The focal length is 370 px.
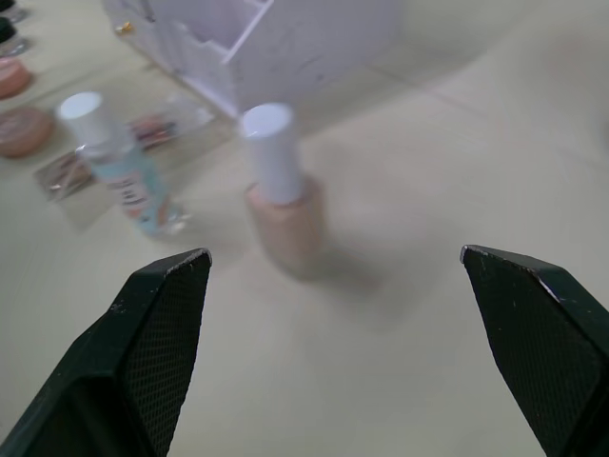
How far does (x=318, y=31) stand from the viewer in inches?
12.08

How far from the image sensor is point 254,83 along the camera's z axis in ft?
0.97

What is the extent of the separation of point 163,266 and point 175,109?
31.2 centimetres

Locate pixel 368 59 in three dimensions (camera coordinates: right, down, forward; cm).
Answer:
(6.4, -16.6, 37.3)

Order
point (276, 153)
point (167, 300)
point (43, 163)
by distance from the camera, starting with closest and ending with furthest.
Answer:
point (167, 300) < point (276, 153) < point (43, 163)

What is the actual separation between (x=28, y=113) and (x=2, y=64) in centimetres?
11.3

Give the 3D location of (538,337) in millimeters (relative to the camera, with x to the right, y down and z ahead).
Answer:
(44, 21, 70)

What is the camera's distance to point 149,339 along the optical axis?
0.06m

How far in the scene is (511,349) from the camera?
0.260 ft

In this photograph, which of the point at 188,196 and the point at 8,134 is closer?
the point at 188,196

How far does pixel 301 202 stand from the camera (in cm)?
18.2

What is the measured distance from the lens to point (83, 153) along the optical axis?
7.99 inches

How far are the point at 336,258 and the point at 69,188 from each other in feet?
0.74

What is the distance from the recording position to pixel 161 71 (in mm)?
395

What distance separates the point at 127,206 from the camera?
9.26 inches

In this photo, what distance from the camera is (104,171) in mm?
211

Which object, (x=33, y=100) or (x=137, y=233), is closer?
(x=137, y=233)

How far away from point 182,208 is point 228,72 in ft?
0.35

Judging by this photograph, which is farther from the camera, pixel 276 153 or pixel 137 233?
pixel 137 233

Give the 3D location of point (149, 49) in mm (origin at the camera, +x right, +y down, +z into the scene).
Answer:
(-160, -180, 378)

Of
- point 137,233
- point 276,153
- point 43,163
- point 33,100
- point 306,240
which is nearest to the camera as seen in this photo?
point 276,153

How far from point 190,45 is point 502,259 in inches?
12.16

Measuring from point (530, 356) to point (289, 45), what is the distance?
11.20 inches
